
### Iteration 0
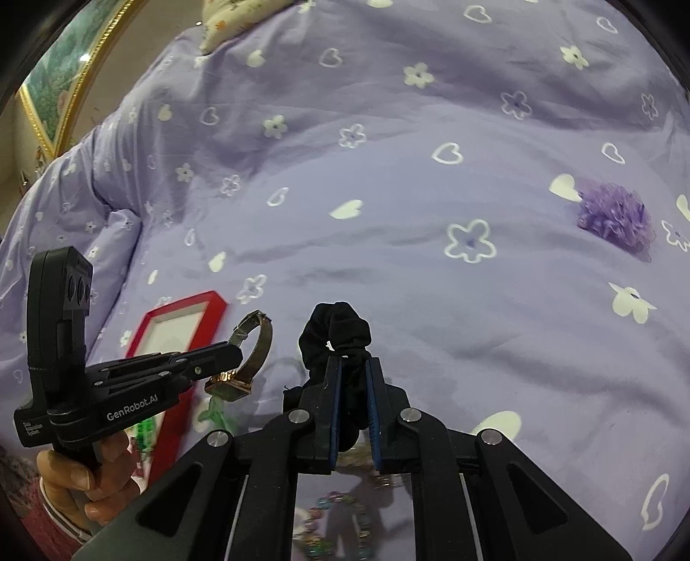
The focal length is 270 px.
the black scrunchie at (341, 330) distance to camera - 0.131 metres
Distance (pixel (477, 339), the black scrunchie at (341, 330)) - 0.090 metres

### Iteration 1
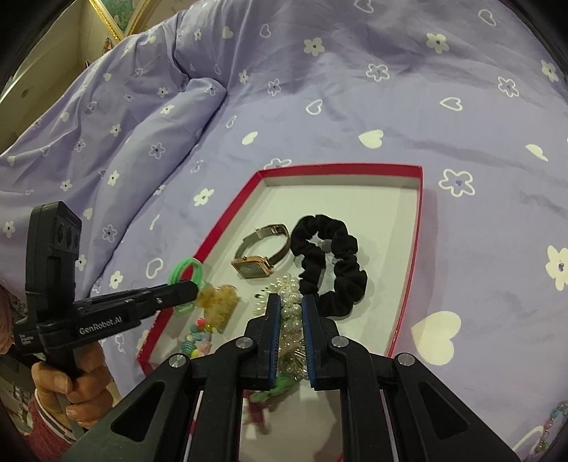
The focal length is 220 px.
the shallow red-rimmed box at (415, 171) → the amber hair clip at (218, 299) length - 0.223 metres
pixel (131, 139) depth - 0.454 metres
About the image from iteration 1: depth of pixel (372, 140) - 0.264 metres
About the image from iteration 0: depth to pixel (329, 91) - 0.328 metres

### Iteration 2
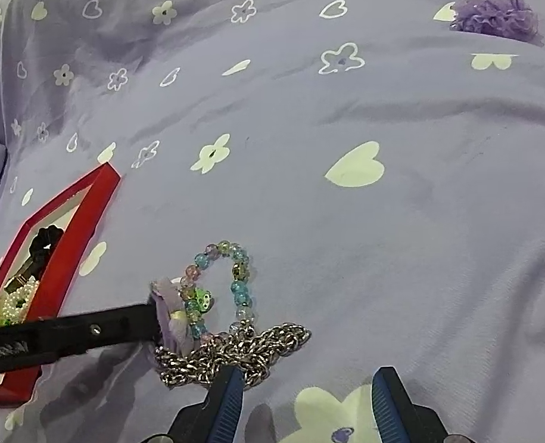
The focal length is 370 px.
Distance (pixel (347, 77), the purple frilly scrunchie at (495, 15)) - 0.145 metres
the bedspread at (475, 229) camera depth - 0.142 metres
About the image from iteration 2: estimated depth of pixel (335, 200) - 0.202 metres
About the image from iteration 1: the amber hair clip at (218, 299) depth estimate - 0.185 metres
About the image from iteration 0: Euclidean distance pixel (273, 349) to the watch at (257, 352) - 0.052 metres
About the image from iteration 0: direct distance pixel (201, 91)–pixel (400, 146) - 0.392 metres
